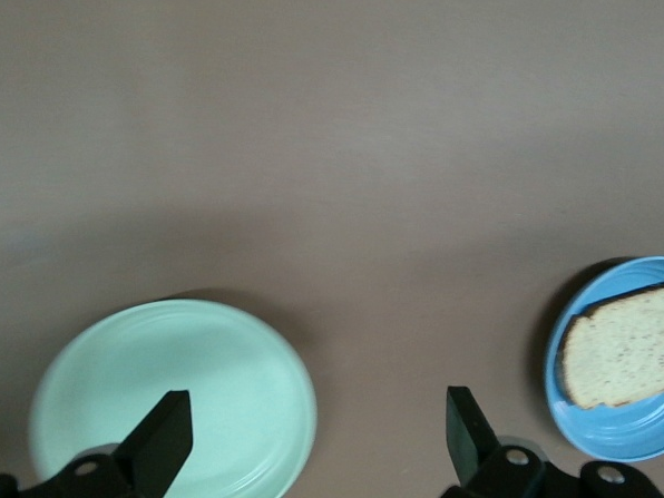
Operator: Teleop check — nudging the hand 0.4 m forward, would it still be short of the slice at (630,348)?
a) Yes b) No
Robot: b
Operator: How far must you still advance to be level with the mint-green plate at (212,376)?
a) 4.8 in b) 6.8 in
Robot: b
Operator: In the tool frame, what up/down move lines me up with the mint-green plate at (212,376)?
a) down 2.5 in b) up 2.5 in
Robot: a
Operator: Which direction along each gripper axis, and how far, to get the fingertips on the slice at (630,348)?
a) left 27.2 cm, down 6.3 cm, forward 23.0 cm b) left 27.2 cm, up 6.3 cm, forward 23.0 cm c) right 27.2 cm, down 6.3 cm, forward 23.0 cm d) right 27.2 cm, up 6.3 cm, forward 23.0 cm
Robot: c
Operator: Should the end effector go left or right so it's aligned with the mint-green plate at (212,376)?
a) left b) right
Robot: a
